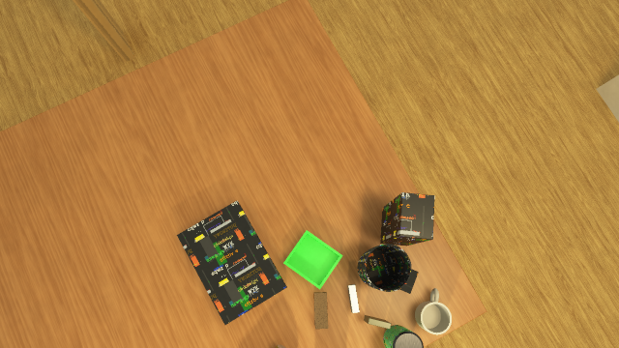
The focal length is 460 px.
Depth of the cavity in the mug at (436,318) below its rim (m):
0.061 metres
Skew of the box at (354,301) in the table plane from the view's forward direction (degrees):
12 degrees
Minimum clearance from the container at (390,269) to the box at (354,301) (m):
0.020 metres
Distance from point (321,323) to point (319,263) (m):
0.139 metres
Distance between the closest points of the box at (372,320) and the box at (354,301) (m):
0.017 metres
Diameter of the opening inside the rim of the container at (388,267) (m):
0.094 metres
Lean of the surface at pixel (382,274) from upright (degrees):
90 degrees
